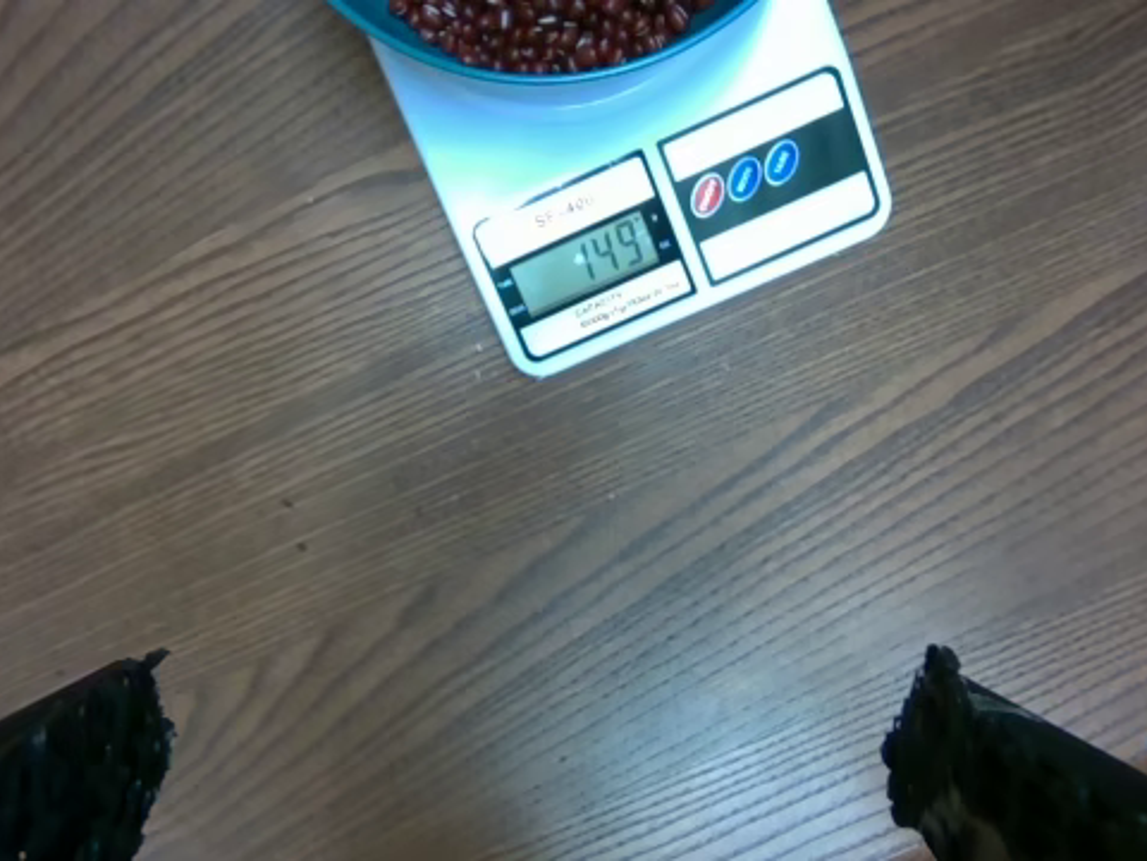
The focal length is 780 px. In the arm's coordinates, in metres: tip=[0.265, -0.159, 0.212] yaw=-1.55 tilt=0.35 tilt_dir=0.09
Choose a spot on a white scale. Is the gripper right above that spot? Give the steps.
White scale: at (651, 187)
Going straight down, the gripper lands at: (556, 460)
Error right in the image ≈ 0.033 m
Error up in the image ≈ 0.103 m
Image right, in the arm's axes = (cos(yaw), sin(yaw)) = (cos(-1.55), sin(-1.55)) = (0.021, -1.000)
Image up, in the arm's axes = (-sin(yaw), cos(yaw)) = (1.000, 0.021)
Move = error right * image right + error up * image up = 0.033 * (0.021, -1.000) + 0.103 * (1.000, 0.021) = (0.104, -0.031) m
New position = tip + move = (0.265, -0.159) + (0.104, -0.031) = (0.369, -0.190) m
Distance to move = sqrt(0.104^2 + (-0.031)^2) = 0.109 m
Lined up (within 0.02 m)? 0.109 >= 0.02, so no
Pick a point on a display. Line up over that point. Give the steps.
Display: at (603, 254)
Going straight down, the gripper lands at: (556, 460)
Error right in the image ≈ 0.017 m
Error up in the image ≈ 0.080 m
Image right, in the arm's axes = (cos(yaw), sin(yaw)) = (cos(-1.55), sin(-1.55)) = (0.021, -1.000)
Image up, in the arm's axes = (-sin(yaw), cos(yaw)) = (1.000, 0.021)
Move = error right * image right + error up * image up = 0.017 * (0.021, -1.000) + 0.080 * (1.000, 0.021) = (0.080, -0.015) m
New position = tip + move = (0.265, -0.159) + (0.080, -0.015) = (0.345, -0.174) m
Distance to move = sqrt(0.080^2 + (-0.015)^2) = 0.081 m
Lined up before moving (within 0.02 m)? 0.081 >= 0.02, so no
